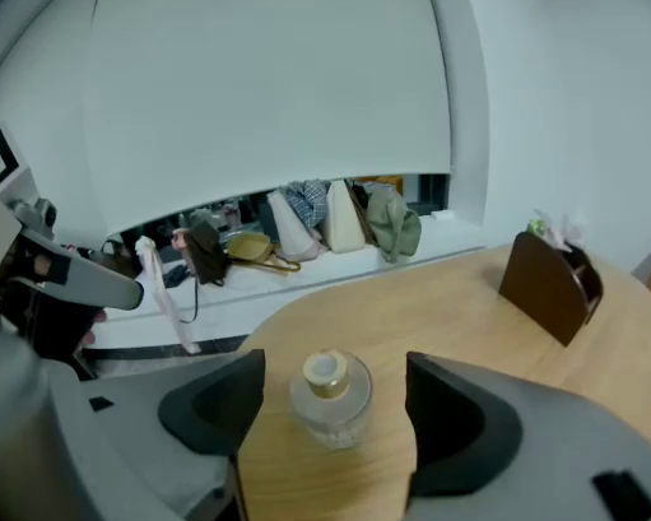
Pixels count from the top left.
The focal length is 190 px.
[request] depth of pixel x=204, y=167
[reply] 637 millimetres
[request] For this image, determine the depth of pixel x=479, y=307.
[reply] 263 millimetres
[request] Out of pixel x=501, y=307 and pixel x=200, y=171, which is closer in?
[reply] pixel x=501, y=307
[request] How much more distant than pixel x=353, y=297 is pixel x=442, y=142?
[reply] 376 millimetres
